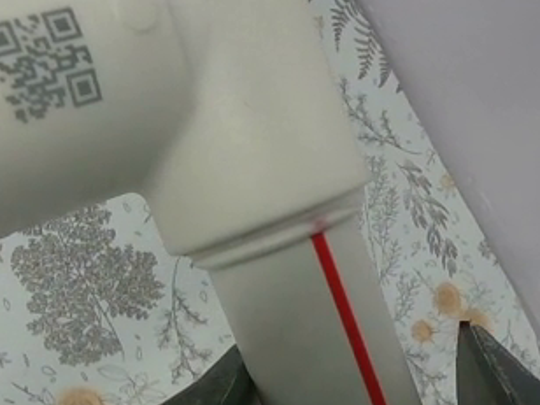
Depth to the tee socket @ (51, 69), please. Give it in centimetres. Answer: 8.3 cm
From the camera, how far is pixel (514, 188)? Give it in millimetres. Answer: 566 mm
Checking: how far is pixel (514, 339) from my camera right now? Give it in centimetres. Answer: 61.6 cm
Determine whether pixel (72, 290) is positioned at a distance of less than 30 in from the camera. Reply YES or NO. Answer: YES
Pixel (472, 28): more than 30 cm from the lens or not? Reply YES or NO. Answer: YES
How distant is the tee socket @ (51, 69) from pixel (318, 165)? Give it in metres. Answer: 0.035 m
